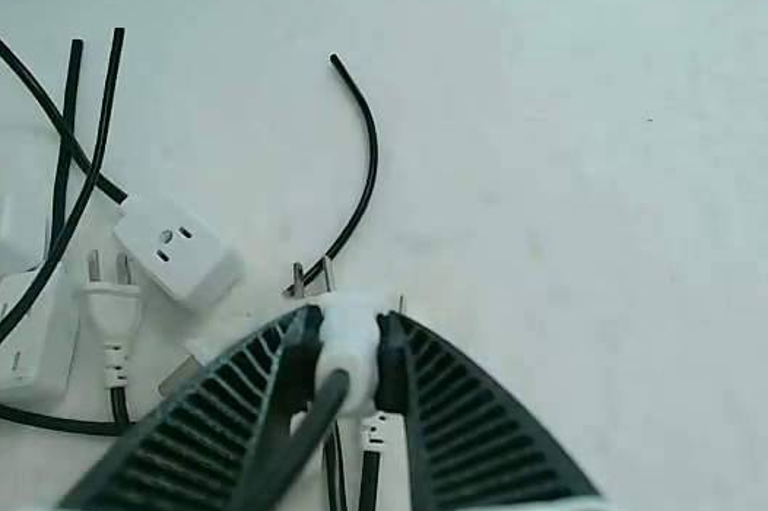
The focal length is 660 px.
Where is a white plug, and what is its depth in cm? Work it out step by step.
Location: (183, 256)
Endpoints: (148, 274), (199, 221)
Apparent size = sqrt((199 - 148)**2 + (274 - 221)**2) = 74 px
Physical size ~ 2.7 cm
Depth = focal length * physical size / apparent size = 660 * 2.7 / 74 = 24.1 cm
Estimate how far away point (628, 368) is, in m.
0.211
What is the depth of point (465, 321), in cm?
23.0
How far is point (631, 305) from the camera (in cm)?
22.0
